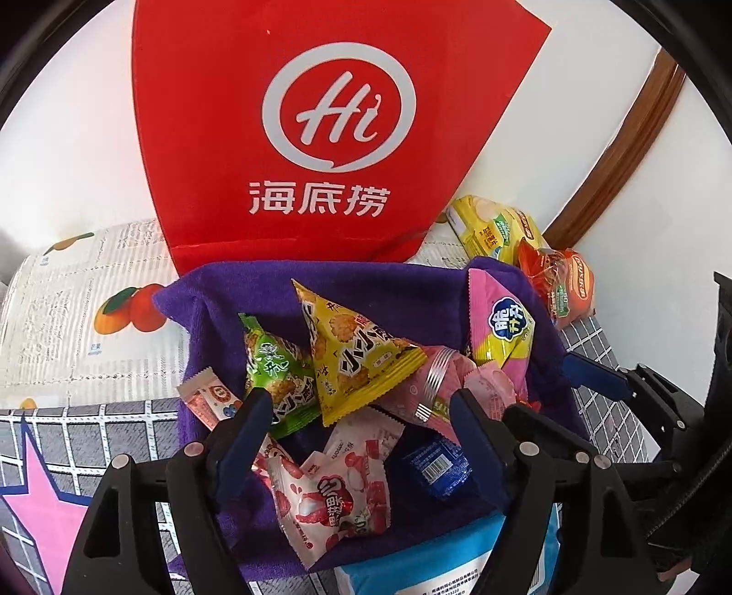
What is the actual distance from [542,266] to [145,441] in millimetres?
427

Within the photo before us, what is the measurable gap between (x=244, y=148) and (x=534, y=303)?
0.31 metres

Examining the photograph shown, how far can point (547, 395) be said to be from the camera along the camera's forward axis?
0.789 ft

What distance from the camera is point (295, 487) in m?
0.12

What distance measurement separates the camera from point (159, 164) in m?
0.11

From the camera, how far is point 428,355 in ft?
0.55

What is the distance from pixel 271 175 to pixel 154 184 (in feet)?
0.25

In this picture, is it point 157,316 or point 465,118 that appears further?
point 157,316

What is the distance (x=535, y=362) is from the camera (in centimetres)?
26.0

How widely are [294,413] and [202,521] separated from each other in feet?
0.41

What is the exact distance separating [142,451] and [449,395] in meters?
0.21

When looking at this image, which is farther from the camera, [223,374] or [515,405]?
[223,374]

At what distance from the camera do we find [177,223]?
154 millimetres

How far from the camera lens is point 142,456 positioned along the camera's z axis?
0.430 ft

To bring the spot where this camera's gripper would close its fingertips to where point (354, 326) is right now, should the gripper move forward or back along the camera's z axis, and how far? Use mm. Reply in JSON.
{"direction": "forward", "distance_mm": 33}

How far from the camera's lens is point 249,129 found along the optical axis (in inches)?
4.55

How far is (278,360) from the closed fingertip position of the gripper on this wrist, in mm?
49

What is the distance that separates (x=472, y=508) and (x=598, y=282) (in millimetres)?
588

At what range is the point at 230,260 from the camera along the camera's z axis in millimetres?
197

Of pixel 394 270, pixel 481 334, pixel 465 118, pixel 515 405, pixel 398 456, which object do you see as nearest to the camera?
pixel 515 405

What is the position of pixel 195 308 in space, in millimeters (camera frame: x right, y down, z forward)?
(-112, -6, 167)

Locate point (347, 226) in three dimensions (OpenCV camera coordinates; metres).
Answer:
(-0.011, -0.069, 0.205)

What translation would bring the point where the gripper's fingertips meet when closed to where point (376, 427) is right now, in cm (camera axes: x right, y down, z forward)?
(1.0, 3.8, 4.7)

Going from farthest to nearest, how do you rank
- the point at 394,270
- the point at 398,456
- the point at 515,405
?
the point at 394,270 > the point at 398,456 > the point at 515,405

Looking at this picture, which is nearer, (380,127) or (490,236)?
(380,127)

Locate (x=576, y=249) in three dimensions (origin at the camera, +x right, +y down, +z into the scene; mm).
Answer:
(504, -160, 504)

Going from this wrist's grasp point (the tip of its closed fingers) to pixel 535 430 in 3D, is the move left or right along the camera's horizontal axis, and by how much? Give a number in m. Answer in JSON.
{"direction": "right", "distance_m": 0.080}
